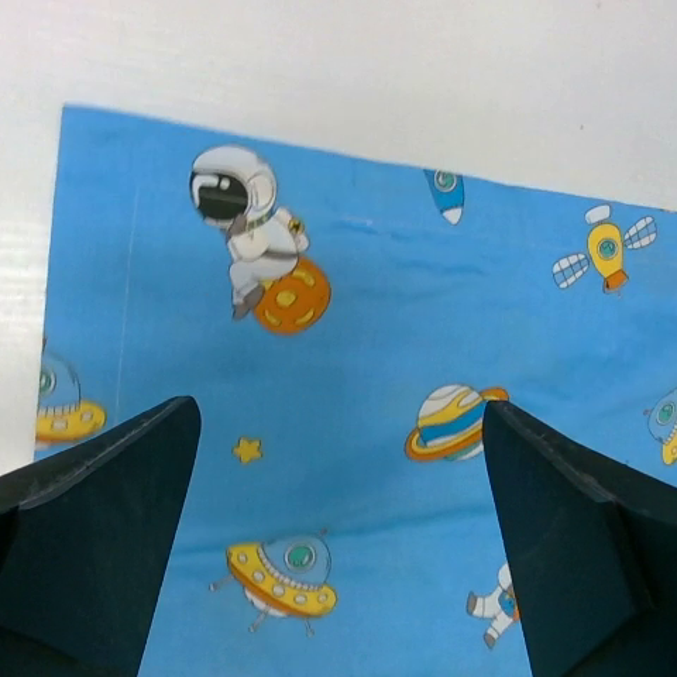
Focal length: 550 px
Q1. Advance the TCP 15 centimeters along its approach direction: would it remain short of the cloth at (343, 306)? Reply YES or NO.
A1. NO

